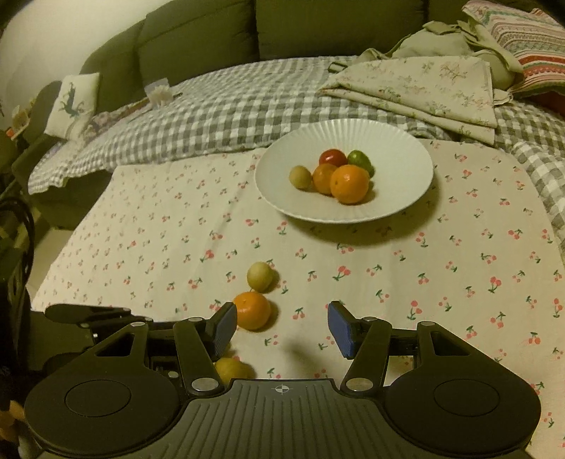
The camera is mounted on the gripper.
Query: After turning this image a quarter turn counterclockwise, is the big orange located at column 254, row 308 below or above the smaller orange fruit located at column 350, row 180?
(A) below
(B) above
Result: (A) below
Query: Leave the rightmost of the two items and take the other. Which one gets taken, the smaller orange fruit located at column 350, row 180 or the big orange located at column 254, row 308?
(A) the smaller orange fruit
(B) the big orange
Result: (B) the big orange
